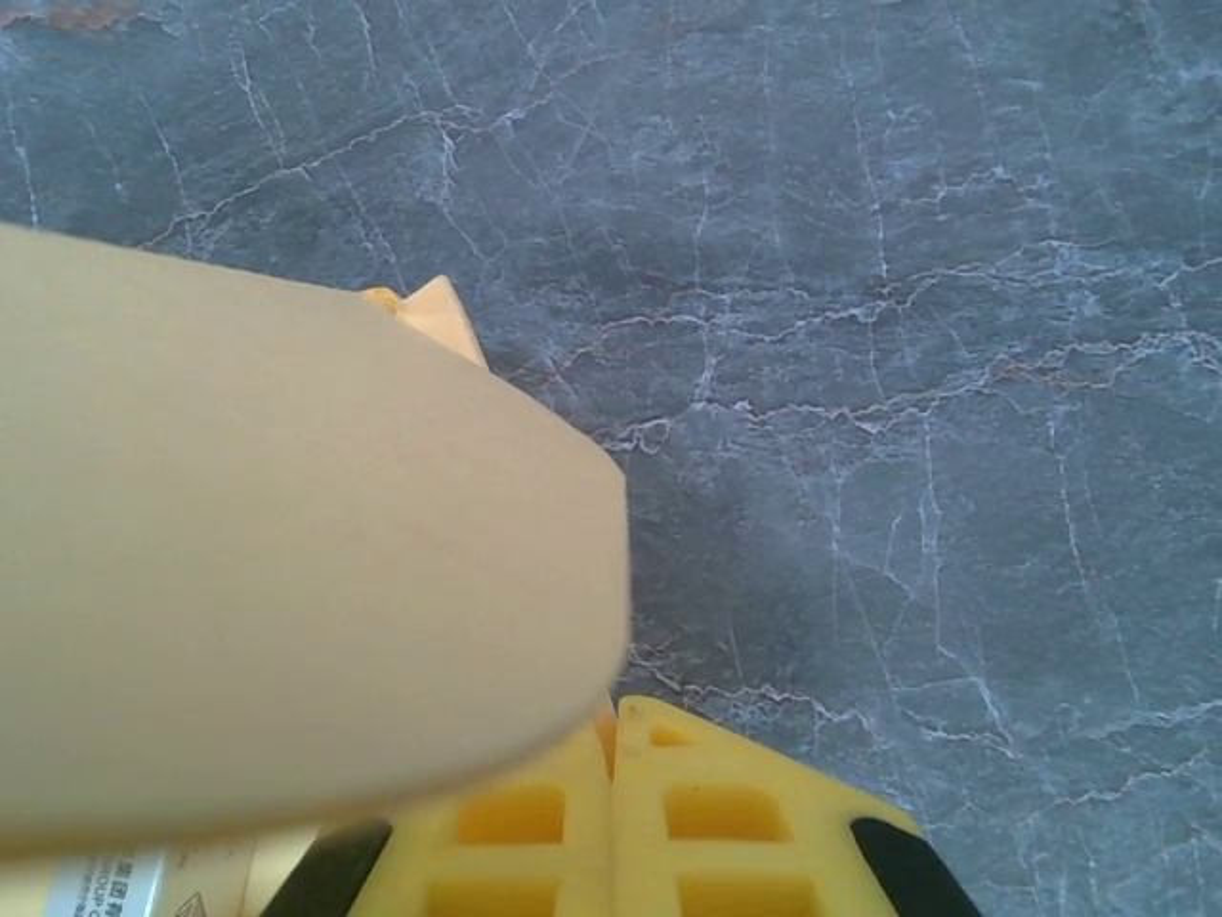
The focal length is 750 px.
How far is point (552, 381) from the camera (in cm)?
13.4
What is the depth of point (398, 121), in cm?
13.7
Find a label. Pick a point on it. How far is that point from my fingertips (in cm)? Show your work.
Where the fingertips would meet: pixel (621, 733), depth ~ 9.3 cm
Label: pixel (117, 883), depth ~ 10.1 cm
Ahead = object depth - fingertip depth = 10.1 - 9.3 = 0.8 cm
Right of the fingertips ~ -6.9 cm
Down from the fingertips ~ 2.4 cm
Distance = sqrt(ahead**2 + right**2 + down**2) = sqrt(0.8**2 + (-6.9)**2 + 2.4**2) = 7.3 cm
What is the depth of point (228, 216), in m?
0.138
